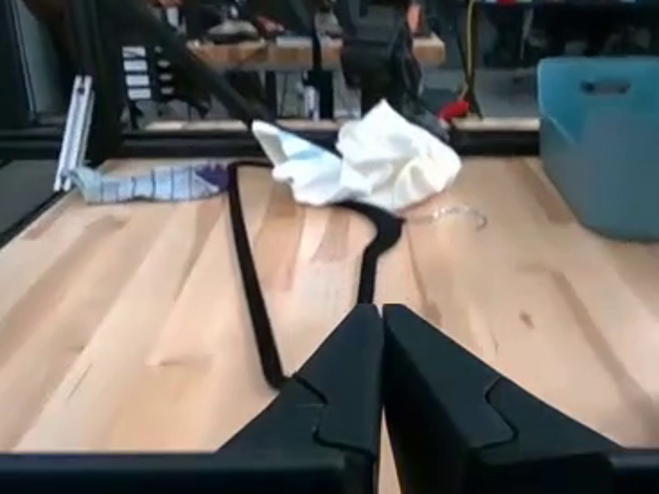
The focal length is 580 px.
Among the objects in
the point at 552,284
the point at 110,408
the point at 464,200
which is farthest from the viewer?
the point at 464,200

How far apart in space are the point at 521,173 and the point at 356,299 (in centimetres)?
33.1

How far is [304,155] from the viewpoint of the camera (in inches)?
25.80

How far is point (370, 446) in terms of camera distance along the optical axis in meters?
0.06

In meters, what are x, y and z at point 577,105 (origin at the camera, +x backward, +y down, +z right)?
(-0.702, -0.172, 0.301)

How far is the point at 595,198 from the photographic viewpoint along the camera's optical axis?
0.53m

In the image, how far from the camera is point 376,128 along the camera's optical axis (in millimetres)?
608

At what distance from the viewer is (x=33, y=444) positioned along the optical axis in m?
0.33

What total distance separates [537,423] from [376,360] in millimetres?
26

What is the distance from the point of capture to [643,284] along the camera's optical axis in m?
0.46

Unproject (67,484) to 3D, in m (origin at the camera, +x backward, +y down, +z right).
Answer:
(-0.035, 0.014, -0.016)

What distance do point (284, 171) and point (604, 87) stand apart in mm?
407

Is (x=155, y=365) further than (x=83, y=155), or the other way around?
(x=83, y=155)

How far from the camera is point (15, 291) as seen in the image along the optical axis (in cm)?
46.9

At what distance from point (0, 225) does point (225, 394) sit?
1.242 ft

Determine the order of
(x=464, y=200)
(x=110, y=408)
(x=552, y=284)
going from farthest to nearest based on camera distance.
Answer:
(x=464, y=200) > (x=552, y=284) > (x=110, y=408)

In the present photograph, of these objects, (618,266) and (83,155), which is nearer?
(618,266)

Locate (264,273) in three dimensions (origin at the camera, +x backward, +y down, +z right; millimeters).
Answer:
(-491, 22, -54)

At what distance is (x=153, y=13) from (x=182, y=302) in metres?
0.47

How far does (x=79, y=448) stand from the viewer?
0.32 m

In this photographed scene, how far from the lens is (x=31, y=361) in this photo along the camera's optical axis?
39.1cm

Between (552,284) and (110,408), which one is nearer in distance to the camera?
(110,408)

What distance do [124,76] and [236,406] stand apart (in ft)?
1.82
